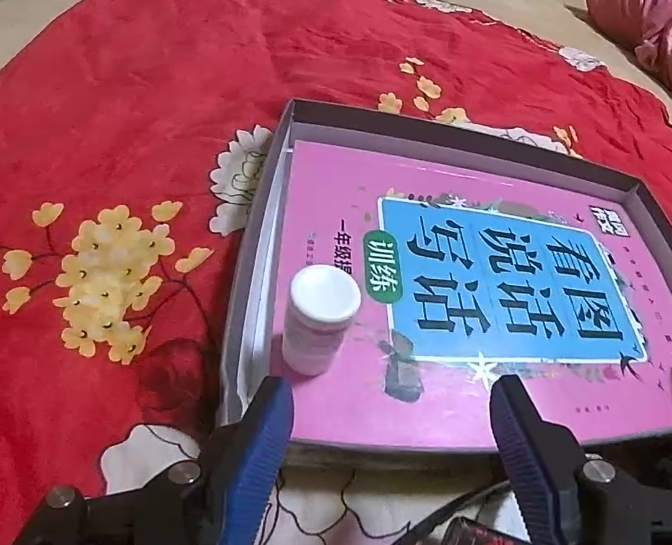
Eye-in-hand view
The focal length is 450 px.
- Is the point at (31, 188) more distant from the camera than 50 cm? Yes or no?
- No
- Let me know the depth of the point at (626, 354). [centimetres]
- It's about 22.6 cm away.
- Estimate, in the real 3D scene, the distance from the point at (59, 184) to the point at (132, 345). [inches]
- Estimated: 4.5 in.
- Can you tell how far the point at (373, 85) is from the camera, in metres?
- Around 0.340 m.
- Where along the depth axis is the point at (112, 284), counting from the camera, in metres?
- Roughly 0.212 m from the viewpoint.
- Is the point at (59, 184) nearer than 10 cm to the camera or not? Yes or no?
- No
